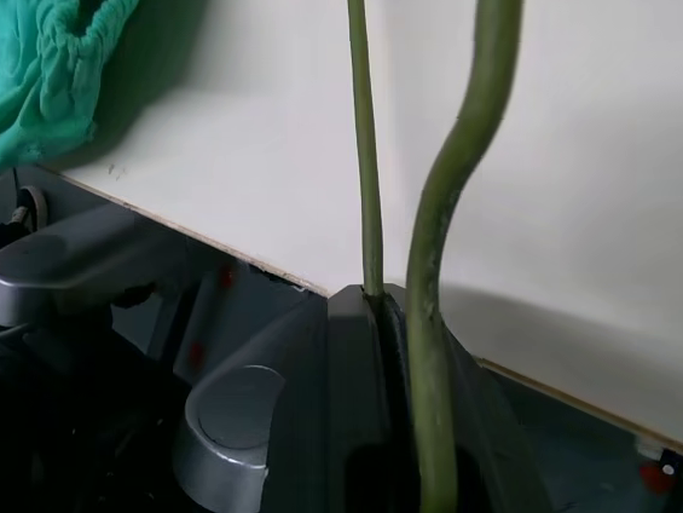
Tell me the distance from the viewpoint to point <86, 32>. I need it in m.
About 0.143 m from the camera.
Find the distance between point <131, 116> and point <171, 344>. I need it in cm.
I get 68.9 cm.
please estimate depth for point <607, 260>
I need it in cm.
It's 10.2 cm away.
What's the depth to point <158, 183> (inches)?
Close to 6.6 in.
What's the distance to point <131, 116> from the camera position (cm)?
I'd estimate 17.2 cm.
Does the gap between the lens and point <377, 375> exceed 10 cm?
no
